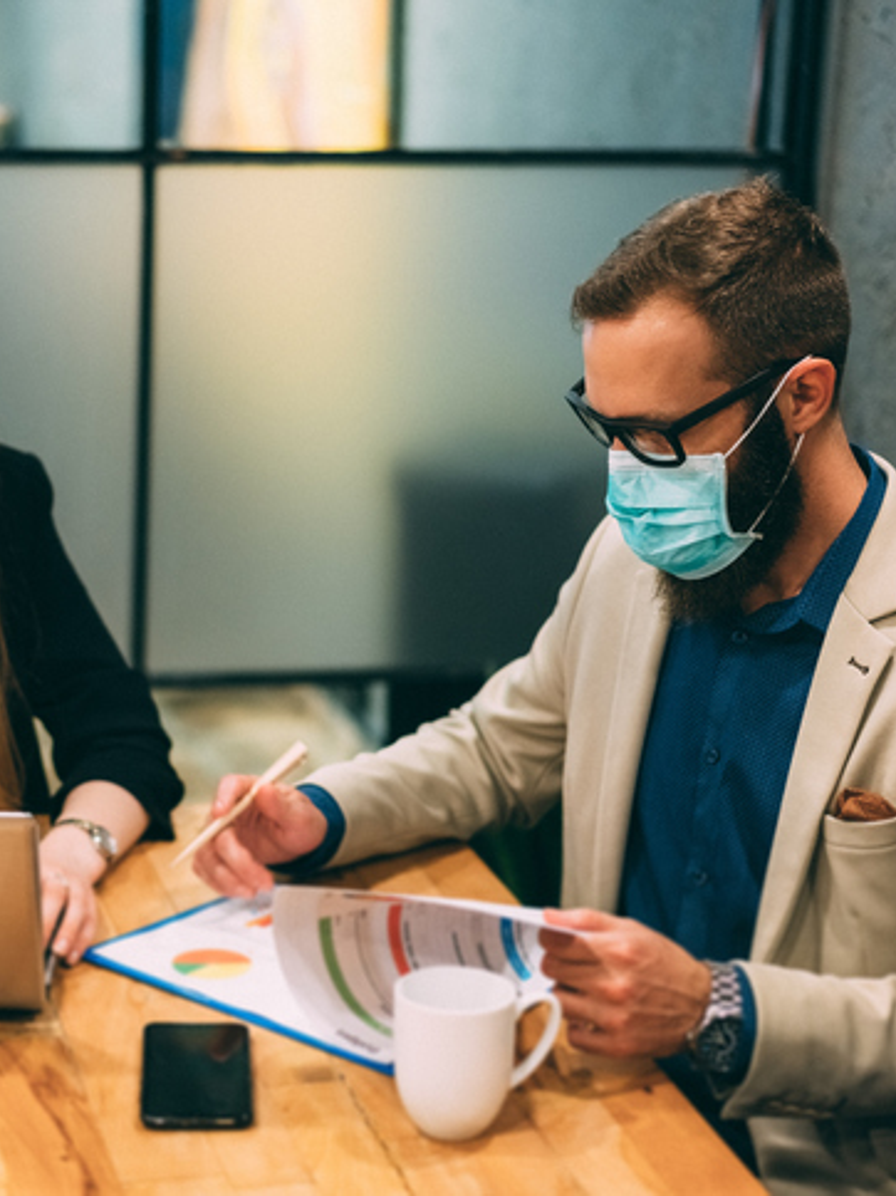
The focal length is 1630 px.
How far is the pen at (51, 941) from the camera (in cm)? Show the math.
Opposite edges: (63, 903), (44, 998)
True size across the line of sight: about 8.6 cm
Size in the image = sqrt((63 - 44)^2 + (998 - 903)^2) = 97 px
Distance from the camera = focal length * true size / size in the image = 1630 * 8.6 / 97 = 144.5 cm
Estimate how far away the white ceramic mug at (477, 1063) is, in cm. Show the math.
Opposite edges: (459, 965), (459, 1141)
True size across the line of sight: about 12.7 cm
Size in the image = 1141 - 965 = 176 px
Distance from the camera = focal length * true size / size in the image = 1630 * 12.7 / 176 = 117.6 cm
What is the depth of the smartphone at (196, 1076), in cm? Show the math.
Opposite edges: (140, 1081), (252, 1081)
True size across the line of sight: about 8.6 cm
Size in the image = 252 - 140 = 112 px
Distance from the camera = focal length * true size / size in the image = 1630 * 8.6 / 112 = 125.2 cm
